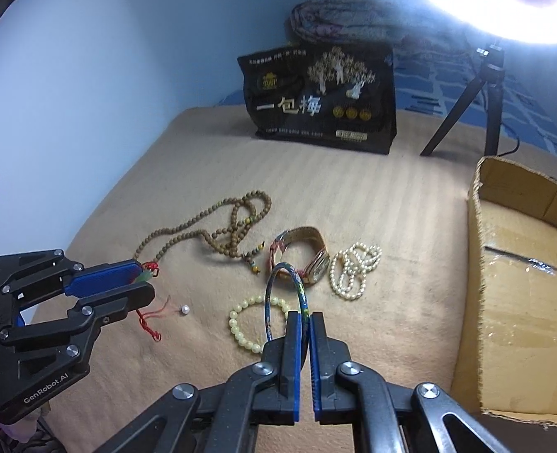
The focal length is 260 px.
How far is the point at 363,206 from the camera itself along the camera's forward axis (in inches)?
11.09

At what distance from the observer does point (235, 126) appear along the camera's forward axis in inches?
19.32

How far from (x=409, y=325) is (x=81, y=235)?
22.12 inches

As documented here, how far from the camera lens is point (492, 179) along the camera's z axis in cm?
21.8

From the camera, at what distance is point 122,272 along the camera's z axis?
0.149 m

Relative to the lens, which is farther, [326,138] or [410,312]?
[326,138]

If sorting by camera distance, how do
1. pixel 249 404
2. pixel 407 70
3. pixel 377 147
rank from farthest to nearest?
1. pixel 407 70
2. pixel 377 147
3. pixel 249 404

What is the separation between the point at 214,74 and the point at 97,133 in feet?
1.292

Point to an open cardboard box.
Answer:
[538, 295]

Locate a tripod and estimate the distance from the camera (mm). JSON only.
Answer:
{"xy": [493, 110], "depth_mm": 191}

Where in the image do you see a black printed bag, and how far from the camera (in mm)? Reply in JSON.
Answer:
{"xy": [321, 101], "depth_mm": 343}

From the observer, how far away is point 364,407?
5.4 cm

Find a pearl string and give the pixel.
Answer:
(353,272)

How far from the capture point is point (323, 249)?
0.235m

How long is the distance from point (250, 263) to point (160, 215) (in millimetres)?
189

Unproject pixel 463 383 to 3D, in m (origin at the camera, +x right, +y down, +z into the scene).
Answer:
(0.125, 0.105, 0.114)

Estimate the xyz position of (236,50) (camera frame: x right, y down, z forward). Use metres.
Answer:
(-0.151, -0.582, 0.688)

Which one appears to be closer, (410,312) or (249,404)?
(249,404)

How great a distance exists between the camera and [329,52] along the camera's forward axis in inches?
11.08

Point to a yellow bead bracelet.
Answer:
[241, 328]

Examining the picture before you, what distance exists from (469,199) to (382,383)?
27.0 cm

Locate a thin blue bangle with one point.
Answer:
(285, 278)

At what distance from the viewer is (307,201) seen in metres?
0.307
